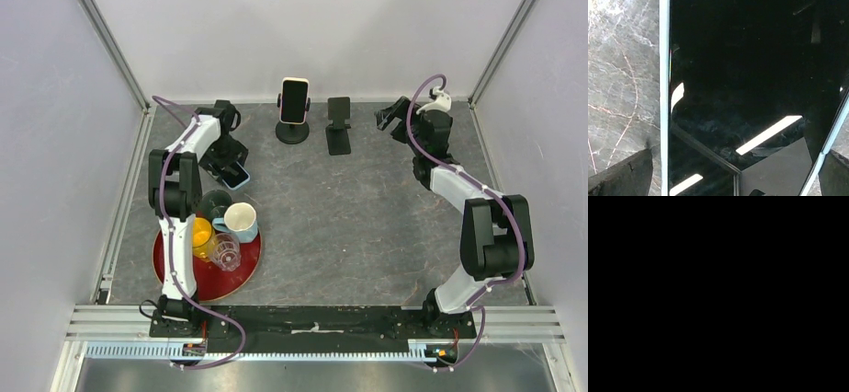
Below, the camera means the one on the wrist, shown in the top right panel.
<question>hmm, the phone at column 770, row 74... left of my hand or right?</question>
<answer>Right.</answer>
